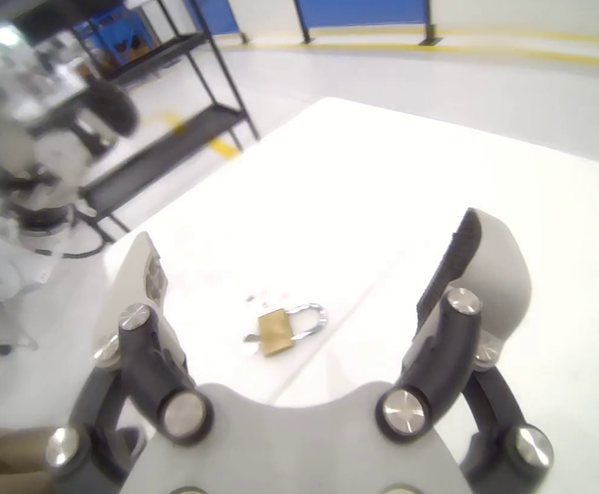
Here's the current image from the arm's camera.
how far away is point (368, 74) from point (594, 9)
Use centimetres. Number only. 128.9
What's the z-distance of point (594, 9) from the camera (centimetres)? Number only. 118.0
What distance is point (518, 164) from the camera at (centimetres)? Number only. 36.2
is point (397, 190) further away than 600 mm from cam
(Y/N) N
